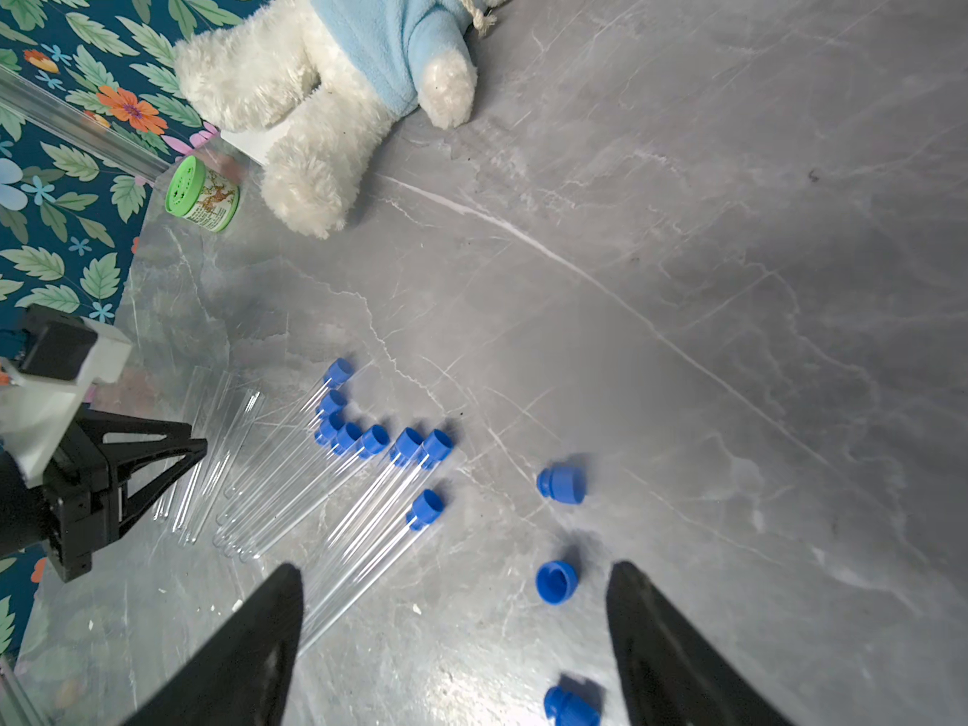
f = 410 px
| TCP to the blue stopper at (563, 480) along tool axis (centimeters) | 8.5 |
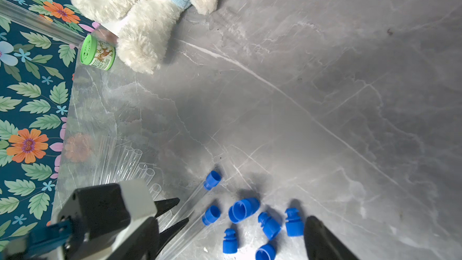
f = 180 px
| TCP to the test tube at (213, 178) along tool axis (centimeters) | 9.8 |
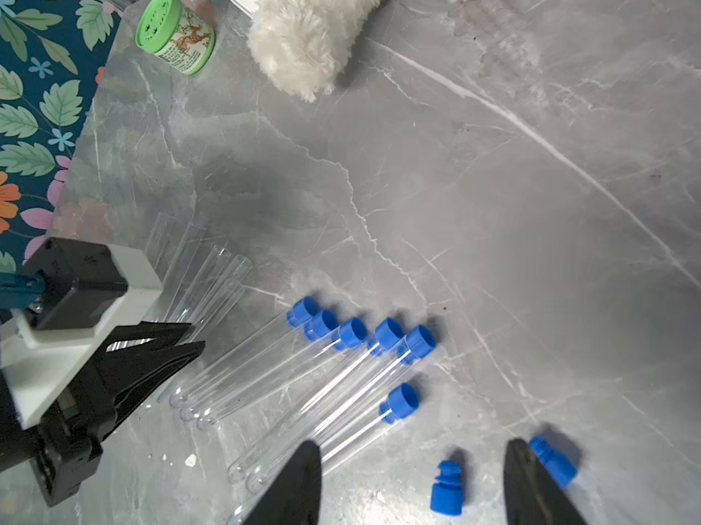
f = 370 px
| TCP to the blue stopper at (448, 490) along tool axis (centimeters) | 4.8 |
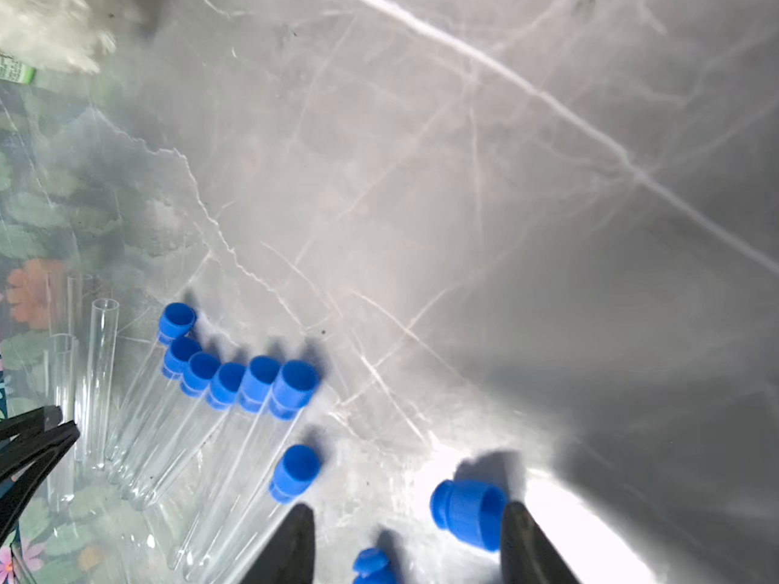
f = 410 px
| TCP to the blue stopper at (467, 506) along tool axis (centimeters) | 1.1 |
